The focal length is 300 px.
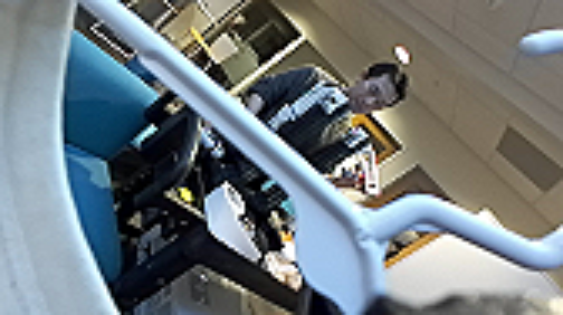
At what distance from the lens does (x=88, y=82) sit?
3.042 feet

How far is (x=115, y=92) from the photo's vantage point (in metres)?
0.985

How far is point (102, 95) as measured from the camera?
966 millimetres

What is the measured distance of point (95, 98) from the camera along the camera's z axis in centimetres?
96.3

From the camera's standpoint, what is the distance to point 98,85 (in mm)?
947

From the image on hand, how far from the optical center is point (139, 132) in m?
1.098

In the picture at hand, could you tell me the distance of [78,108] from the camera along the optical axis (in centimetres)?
95.1
